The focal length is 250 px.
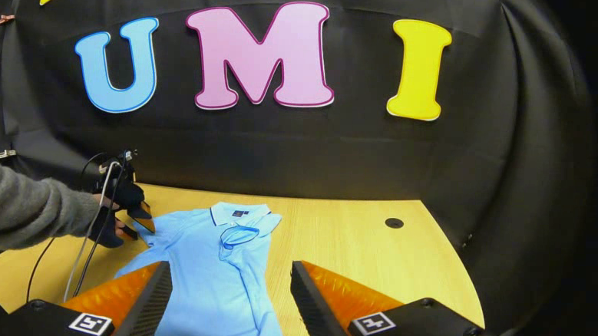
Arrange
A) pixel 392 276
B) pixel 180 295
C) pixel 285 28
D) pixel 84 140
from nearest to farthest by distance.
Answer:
pixel 180 295
pixel 392 276
pixel 285 28
pixel 84 140

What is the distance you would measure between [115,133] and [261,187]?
0.515m

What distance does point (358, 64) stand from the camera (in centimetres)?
55.8

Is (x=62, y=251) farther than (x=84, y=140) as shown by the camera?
No

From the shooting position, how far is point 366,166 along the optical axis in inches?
28.02

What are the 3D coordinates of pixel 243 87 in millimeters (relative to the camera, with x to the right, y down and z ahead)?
(-129, -228, 569)

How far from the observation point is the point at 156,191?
763 millimetres

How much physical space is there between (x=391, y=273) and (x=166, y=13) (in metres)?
0.855

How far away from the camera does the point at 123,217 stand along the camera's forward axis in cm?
57.5

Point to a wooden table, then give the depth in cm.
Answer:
(352, 234), 59.5 cm

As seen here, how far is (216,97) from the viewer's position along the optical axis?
0.576m

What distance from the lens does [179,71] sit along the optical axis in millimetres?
530

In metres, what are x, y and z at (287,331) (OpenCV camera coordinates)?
(0.006, 0.290, 0.308)

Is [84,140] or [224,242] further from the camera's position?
[84,140]

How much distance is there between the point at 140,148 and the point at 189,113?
23.4 cm

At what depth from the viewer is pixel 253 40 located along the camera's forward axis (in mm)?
506

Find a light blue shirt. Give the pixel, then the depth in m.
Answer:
[218, 303], 0.350 m

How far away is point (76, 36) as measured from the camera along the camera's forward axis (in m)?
0.389

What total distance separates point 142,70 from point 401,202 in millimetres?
886
